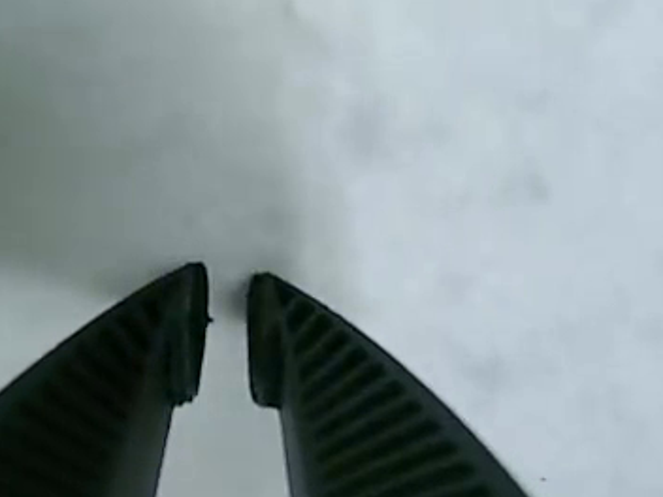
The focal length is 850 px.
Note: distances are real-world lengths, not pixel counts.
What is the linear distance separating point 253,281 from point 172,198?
20 mm

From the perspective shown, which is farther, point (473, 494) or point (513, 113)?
point (513, 113)

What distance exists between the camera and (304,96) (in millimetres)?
131

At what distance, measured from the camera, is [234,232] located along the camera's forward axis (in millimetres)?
144

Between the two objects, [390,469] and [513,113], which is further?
[513,113]

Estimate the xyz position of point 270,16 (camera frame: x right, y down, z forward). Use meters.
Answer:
(-0.009, -0.035, 0.124)

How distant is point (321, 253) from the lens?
0.479ft

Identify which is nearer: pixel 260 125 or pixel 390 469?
pixel 390 469

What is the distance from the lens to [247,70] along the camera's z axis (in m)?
0.129

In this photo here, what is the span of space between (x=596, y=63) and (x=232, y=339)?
0.077 meters

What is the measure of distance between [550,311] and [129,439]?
8.2 centimetres

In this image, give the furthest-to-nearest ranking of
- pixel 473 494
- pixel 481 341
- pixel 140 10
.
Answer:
pixel 481 341 → pixel 140 10 → pixel 473 494

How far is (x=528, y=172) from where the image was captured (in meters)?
0.139

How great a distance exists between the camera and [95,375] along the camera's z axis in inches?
4.22

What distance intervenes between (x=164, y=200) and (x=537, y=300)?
0.067m

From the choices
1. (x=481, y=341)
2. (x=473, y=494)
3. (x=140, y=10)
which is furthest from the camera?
(x=481, y=341)

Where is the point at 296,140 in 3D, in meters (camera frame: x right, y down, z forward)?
(-0.006, -0.017, 0.135)

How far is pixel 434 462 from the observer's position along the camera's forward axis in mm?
98

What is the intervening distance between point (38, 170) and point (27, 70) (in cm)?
1.7

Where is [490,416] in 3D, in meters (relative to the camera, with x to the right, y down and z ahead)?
(0.030, 0.032, 0.166)

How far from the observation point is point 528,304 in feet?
0.501

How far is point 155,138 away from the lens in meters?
0.134

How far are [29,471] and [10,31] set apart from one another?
68 millimetres
